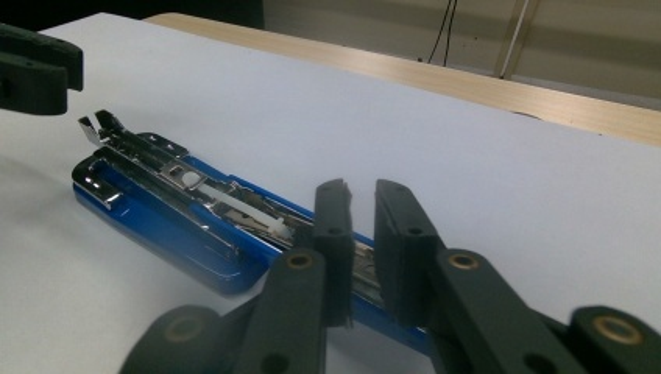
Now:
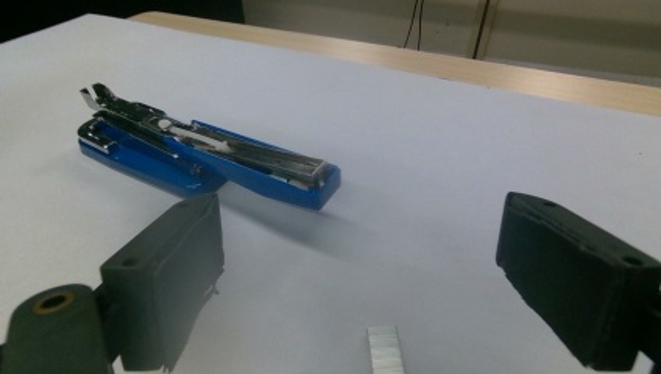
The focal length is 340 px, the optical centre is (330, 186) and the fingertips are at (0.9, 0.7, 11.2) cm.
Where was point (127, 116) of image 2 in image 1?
[138, 159]
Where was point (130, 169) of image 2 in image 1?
[139, 235]
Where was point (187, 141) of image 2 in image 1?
[224, 210]
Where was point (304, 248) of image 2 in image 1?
out of view
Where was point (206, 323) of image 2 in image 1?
out of view
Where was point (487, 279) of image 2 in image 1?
out of view
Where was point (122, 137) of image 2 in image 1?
[127, 185]
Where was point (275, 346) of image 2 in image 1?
out of view
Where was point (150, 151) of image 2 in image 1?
[165, 211]
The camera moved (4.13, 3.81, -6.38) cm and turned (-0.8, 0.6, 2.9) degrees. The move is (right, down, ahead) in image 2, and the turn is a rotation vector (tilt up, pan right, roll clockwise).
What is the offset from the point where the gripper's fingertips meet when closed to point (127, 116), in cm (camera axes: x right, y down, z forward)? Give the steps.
In image 1: (138, 159)
Lens distortion: small
Without the rotation = (138, 159) rotated by (0.8, -0.6, -2.9) degrees = (132, 164)
Shift in y = 164 - 116 = 48 px
Pixels from centre = 164 - 186 = -22 px
Depth = (focal length * move down - pixels from centre * move ahead) / shift = (340 * 3.81 - (-22) * (-6.38)) / 48 = (1295.4 - 140.36) / 48 = 1155.04 / 48 = 24.1 cm
Right of the camera ≈ -14.5 cm
Down from the camera ≈ -5.1 cm
From the fingertips = (right, down, depth) - fingertips = (-14.5, -5.1, 24.1) - (0.9, 0.7, 11.2) = (-15.4, -5.8, 12.9) cm
Between the fingers? no
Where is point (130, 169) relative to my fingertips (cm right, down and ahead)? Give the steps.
In image 1: (139, 235)
Lens distortion: small
Without the rotation = (139, 235) rotated by (0.8, -0.6, -2.9) degrees = (137, 240)
Shift in y = 240 - 169 = 71 px
Pixels from centre = 240 - 186 = 54 px
Depth = (focal length * move down - pixels from centre * move ahead) / shift = (340 * 3.81 - 54 * (-6.38)) / 71 = (1295.4 - (-344.52)) / 71 = 1639.92 / 71 = 23.1 cm
Right of the camera = (x - centre x) * depth / focal length = (130 - 330) * 23.1 / 340 = -13.6 cm
Down from the camera = (y - centre y) * depth / focal length = (169 - 186) * 23.1 / 340 = -1.2 cm
From the fingertips = (right, down, depth) - fingertips = (-13.6, -1.2, 23.1) - (0.9, 0.7, 11.2) = (-14.5, -1.9, 11.9) cm
Between the fingers? no
